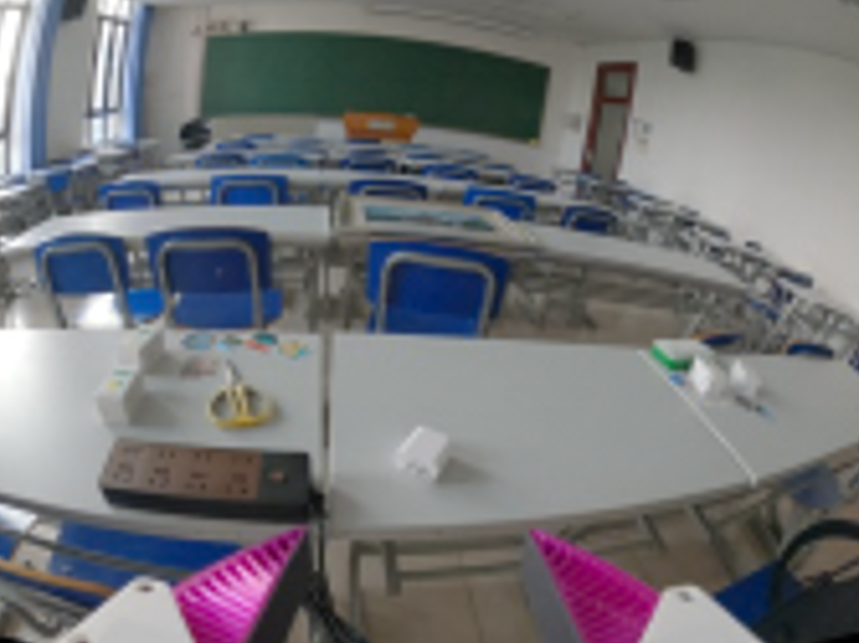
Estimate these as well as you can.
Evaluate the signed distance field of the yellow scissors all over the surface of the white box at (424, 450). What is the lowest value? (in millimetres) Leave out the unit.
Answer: 166
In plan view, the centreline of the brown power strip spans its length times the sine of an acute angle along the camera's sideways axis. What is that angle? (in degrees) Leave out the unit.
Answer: 77
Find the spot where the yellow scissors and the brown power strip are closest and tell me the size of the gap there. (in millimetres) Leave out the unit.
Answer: 87
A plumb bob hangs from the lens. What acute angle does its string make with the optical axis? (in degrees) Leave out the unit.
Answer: 64
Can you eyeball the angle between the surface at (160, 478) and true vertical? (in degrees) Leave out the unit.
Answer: 86
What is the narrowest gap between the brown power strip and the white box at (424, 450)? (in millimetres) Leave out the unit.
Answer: 102
